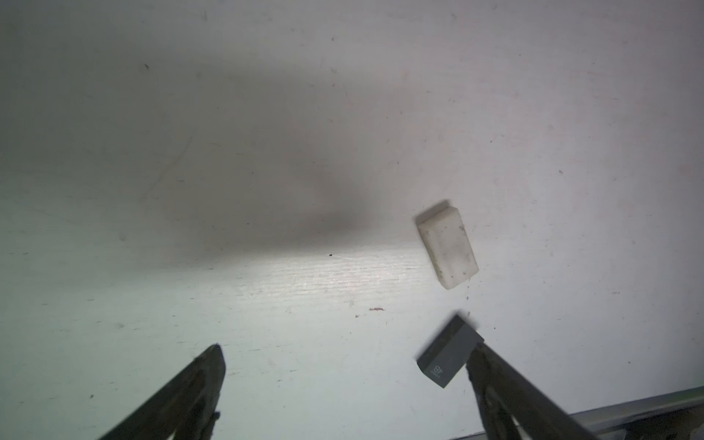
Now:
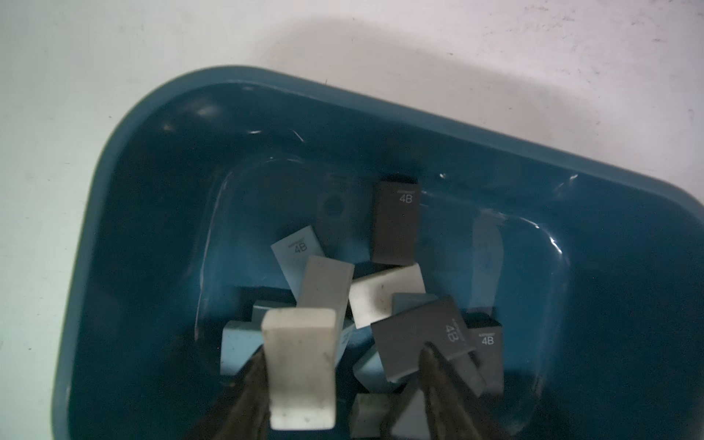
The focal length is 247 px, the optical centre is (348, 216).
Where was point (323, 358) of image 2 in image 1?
moved
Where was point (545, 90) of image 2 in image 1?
out of view
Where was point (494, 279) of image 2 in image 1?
out of view
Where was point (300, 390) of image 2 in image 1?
moved
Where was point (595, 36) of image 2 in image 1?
out of view
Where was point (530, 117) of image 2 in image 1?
out of view
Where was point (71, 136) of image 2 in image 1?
out of view
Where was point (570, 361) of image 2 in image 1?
out of view
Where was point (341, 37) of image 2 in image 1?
out of view
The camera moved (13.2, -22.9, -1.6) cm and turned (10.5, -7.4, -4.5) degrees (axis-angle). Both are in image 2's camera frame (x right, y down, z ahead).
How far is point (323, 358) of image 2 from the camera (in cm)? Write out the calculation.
In image 1: it moved, so can't triangulate
Depth by eye ~ 7.8 cm
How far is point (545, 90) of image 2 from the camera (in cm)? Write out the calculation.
In image 1: out of view, so can't triangulate
Depth by eye ~ 15.5 cm
